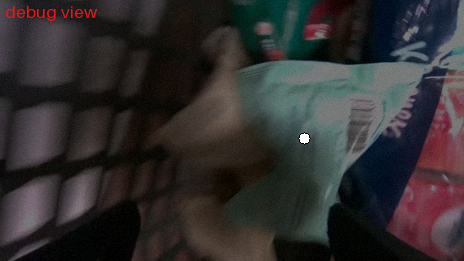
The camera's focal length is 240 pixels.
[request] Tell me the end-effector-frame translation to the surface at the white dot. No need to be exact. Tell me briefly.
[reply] Looks like 4 centimeters right, 2 centimeters up and 3 centimeters forward.
